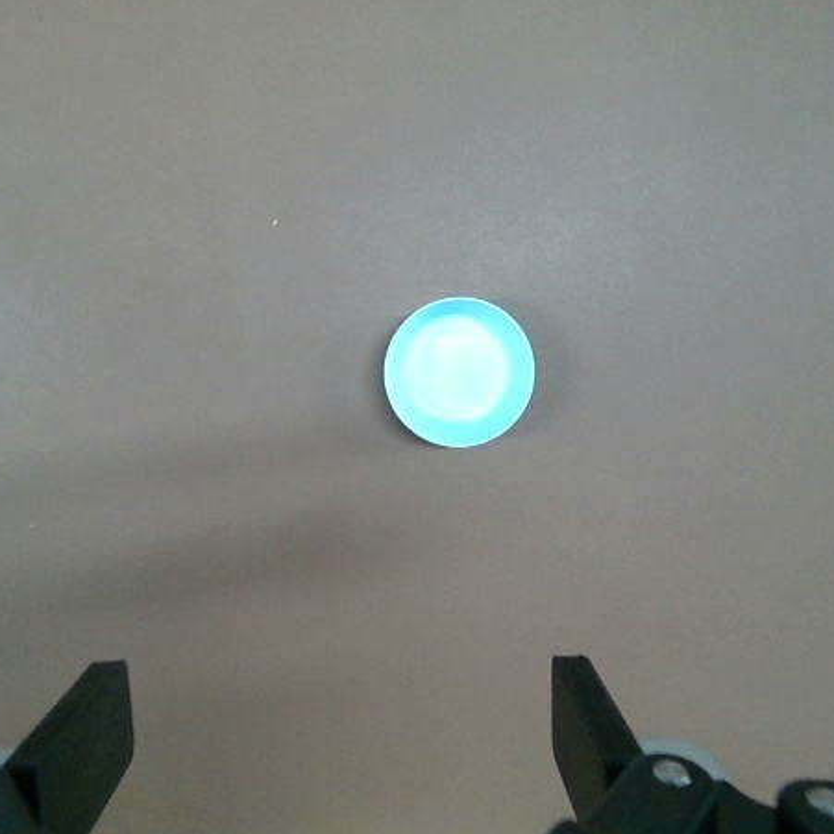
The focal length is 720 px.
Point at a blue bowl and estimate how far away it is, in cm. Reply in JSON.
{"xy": [461, 368], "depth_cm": 59.6}
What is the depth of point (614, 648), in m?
0.634
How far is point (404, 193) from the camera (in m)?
0.592
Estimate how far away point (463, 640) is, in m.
0.637
